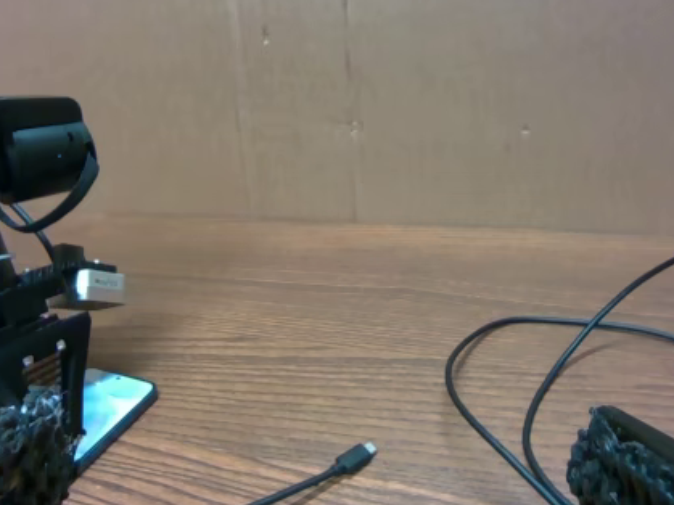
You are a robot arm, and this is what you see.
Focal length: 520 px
the phone at (362,457) forward distance from tips along the gripper's pointing direction = 0.157 meters.
the phone at (362,457) side relative to gripper (left/right) = Right.
Image up/down needed from the tool axis for the phone at (362,457) = Down.
